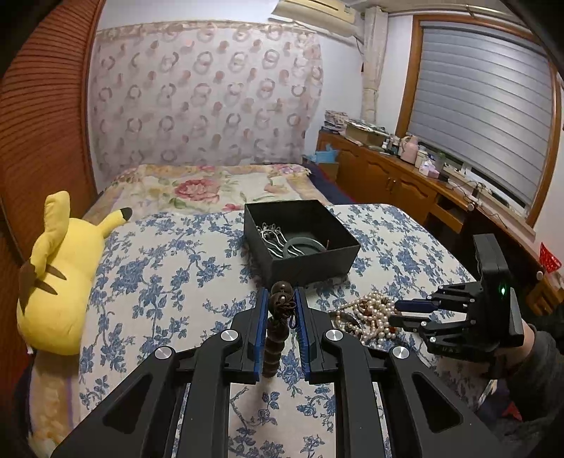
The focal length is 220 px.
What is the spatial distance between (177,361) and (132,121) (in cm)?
220.2

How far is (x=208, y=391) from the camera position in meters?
0.050

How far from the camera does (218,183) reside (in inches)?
46.64

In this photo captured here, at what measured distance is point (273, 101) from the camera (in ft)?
5.980

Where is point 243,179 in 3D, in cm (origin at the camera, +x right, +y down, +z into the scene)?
(-23.3, -37.0, 127.6)

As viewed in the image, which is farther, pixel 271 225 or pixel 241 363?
pixel 271 225

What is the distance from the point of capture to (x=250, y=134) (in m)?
1.970

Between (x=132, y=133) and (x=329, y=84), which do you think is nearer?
(x=132, y=133)

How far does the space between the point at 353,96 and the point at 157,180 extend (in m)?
2.223

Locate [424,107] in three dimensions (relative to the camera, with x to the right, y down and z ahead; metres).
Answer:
(1.321, -1.215, 1.394)

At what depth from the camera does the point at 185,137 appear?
1.741 metres

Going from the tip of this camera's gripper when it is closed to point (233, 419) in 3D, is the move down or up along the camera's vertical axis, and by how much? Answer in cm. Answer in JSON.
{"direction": "down", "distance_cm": 12.4}

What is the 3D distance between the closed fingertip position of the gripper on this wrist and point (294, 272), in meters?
0.128

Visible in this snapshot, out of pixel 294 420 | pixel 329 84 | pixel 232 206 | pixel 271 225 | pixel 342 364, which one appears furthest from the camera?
pixel 329 84

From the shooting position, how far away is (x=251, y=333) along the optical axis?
8.1 cm

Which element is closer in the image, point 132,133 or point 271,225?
point 271,225

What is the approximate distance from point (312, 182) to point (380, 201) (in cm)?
62.5

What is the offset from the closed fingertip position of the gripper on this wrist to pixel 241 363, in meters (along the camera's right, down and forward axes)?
(-0.014, 0.009, -0.063)

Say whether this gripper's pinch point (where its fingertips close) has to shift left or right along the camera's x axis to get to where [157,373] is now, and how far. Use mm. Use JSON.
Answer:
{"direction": "left", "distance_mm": 41}

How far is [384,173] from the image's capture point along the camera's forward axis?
1.512 metres

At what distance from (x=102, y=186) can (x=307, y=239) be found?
2.325 metres

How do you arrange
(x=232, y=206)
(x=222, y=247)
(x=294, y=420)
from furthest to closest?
(x=232, y=206) > (x=222, y=247) > (x=294, y=420)

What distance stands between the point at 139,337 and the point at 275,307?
0.179 m

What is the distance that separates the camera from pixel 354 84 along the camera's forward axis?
1910mm

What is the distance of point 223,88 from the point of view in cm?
159.2

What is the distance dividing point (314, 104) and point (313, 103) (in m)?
0.013

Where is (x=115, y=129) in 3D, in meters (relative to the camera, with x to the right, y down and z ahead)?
(-1.546, -1.027, 1.368)
